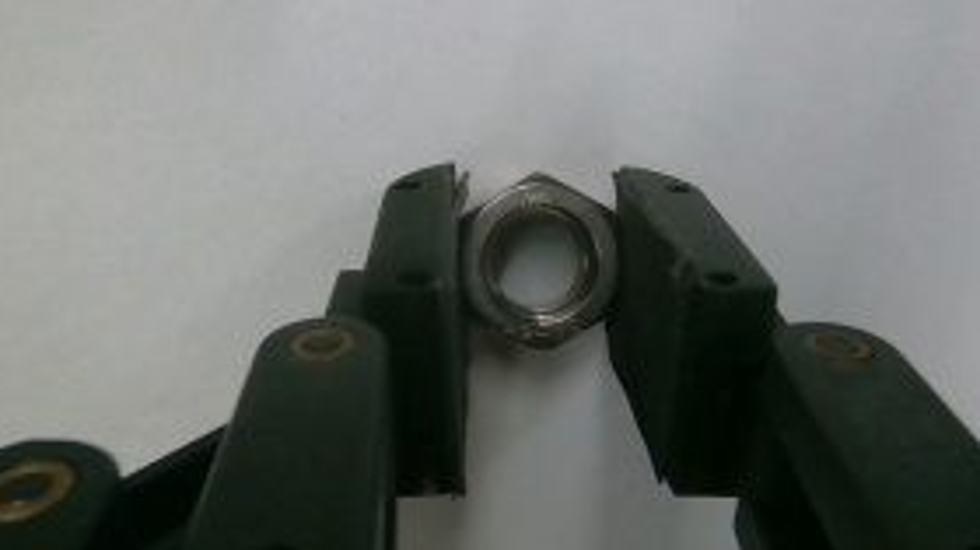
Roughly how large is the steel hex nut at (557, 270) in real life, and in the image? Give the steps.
True span ≈ 2.0 cm
Edge pixels: (467, 226), (608, 296)
Apparent span = sqrt((608 - 467)^2 + (296 - 226)^2) = 157 px
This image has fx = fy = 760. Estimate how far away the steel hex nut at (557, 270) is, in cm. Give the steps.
Distance from the camera = focal length * true span / apparent span = 760 * 2.0 / 157 = 9.7 cm
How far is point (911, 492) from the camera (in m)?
0.062
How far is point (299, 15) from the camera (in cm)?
10.9
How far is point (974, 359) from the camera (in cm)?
11.6
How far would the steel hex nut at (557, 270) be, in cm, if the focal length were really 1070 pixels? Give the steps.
Distance from the camera = focal length * true span / apparent span = 1070 * 2.0 / 157 = 13.6 cm
